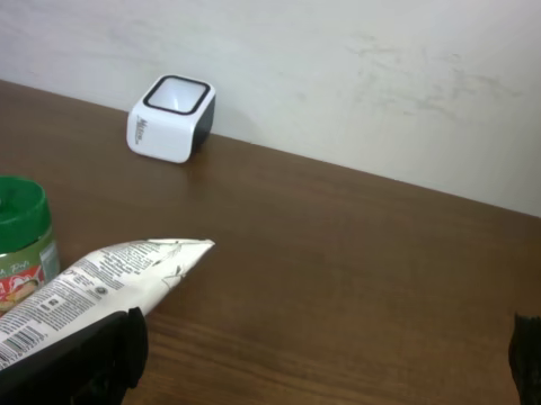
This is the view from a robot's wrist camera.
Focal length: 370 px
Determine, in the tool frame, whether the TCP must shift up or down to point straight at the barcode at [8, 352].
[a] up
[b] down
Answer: b
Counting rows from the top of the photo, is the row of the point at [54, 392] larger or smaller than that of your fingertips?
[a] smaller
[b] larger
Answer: b
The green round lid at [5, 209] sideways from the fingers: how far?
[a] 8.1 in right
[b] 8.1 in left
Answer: b
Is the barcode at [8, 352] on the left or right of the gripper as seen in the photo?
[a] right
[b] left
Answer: b
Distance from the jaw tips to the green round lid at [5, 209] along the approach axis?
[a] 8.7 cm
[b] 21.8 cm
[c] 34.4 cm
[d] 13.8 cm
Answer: d
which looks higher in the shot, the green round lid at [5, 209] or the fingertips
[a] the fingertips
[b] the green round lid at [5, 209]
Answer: b
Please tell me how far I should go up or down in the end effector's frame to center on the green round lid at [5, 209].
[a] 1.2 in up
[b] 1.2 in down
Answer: b
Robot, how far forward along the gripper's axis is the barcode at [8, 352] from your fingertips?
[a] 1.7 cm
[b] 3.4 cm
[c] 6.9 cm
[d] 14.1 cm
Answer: c
